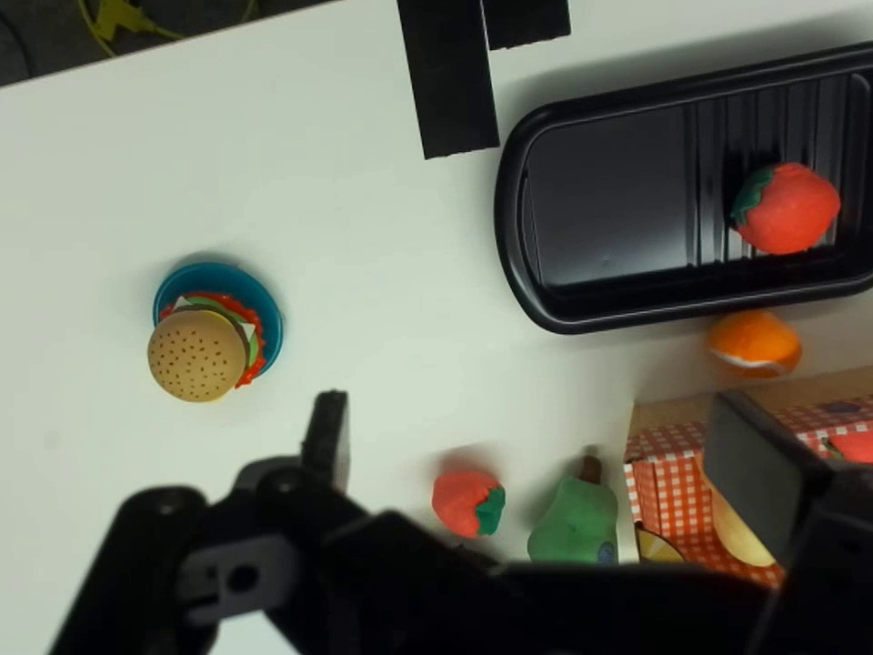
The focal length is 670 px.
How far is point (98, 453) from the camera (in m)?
0.580
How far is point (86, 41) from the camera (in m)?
1.323
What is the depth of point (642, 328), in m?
0.480
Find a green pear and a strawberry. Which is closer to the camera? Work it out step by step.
Green pear: pixel (575, 523), depth: about 49.9 cm
Strawberry: pixel (793, 209), depth: about 38.9 cm
Compare the depths: 38.9 < 49.9
Answer: strawberry
